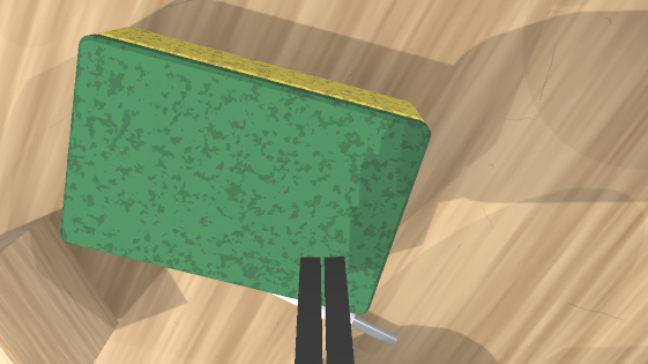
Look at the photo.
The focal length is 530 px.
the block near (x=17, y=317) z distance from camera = 14.1 centimeters
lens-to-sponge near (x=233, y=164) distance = 13.1 centimeters
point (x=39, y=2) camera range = 14.7 centimeters
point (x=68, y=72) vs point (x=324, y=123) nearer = Point (x=324, y=123)
